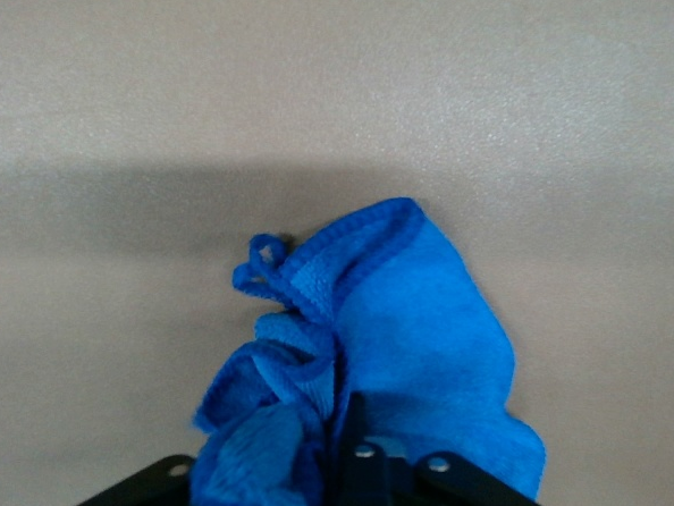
Question: In this image, is the cloth at pixel (415, 347) over 70mm away from the camera? Return a boolean.
Answer: True

Question: How far apart are the surface at (52, 397) and the cloth at pixel (415, 347) in real space, point to point, in mm? A rough figure will do.
Answer: About 137mm

Question: How long would a straight line from the surface at (608, 229) to the surface at (238, 65) be, in mm? A rough figure will do.
Answer: About 133mm

Question: what is distance of the surface at (480, 325) to the camera
(Unit: mm) A rough figure will do.
Answer: About 144mm

